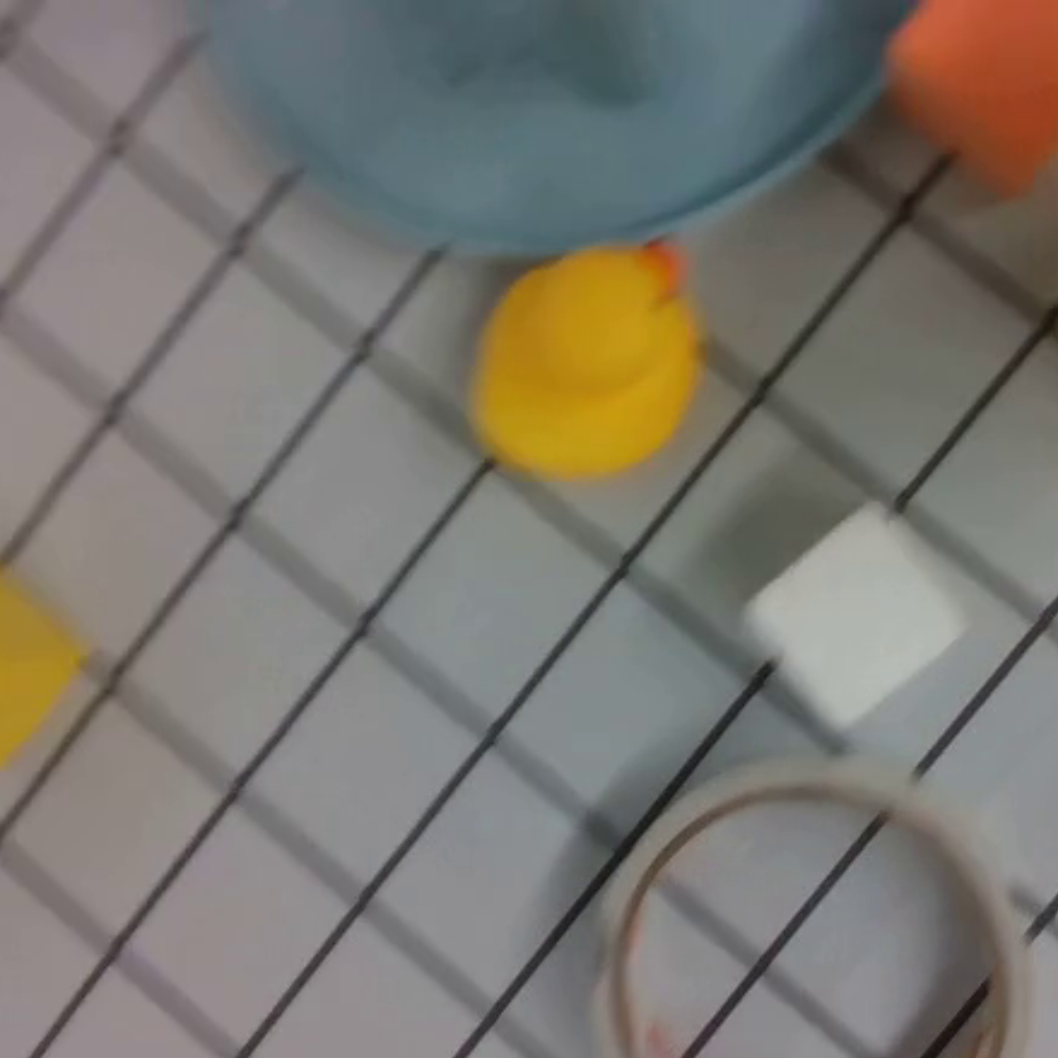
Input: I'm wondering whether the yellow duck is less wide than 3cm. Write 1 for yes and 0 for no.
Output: 0
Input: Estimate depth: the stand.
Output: The stand sits about 34.0cm away.
